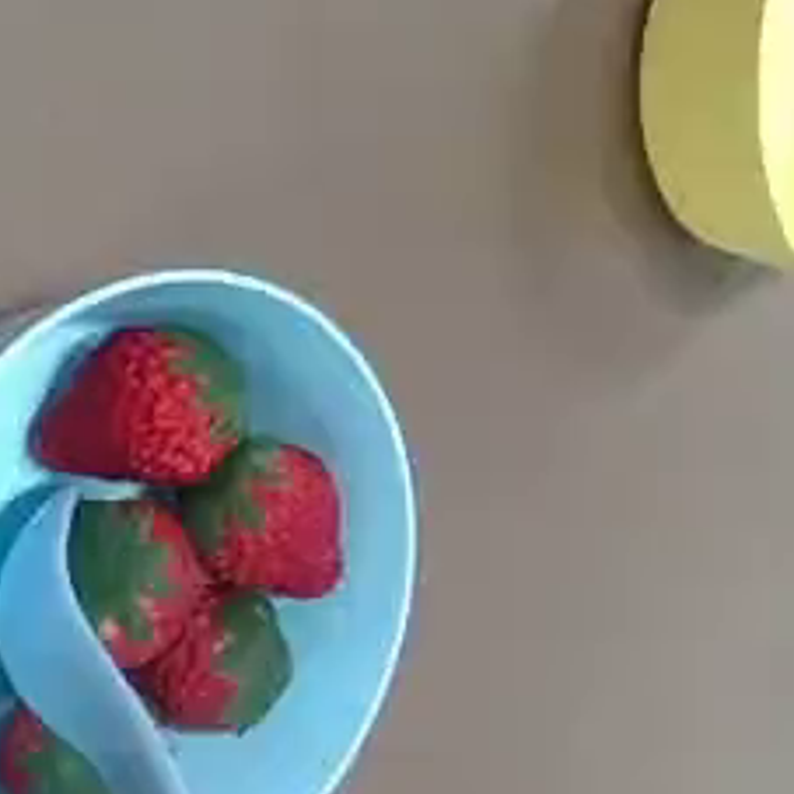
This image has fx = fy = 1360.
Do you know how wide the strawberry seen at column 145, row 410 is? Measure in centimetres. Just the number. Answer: 3.3
